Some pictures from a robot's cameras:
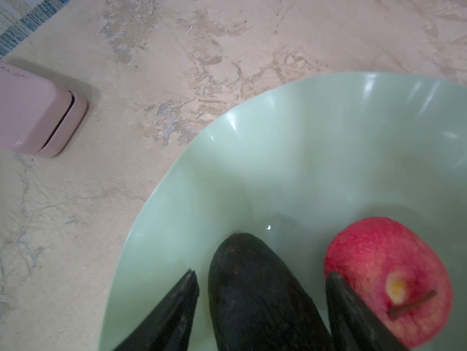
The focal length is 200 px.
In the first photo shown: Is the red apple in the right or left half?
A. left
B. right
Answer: B.
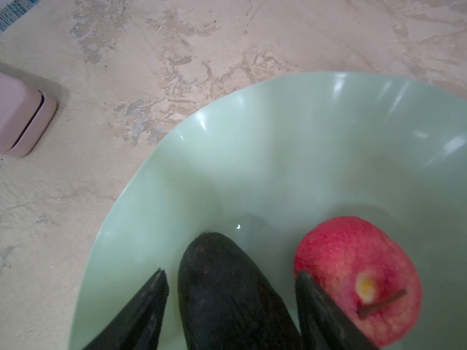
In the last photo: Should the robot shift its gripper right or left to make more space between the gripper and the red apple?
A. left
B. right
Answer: A.
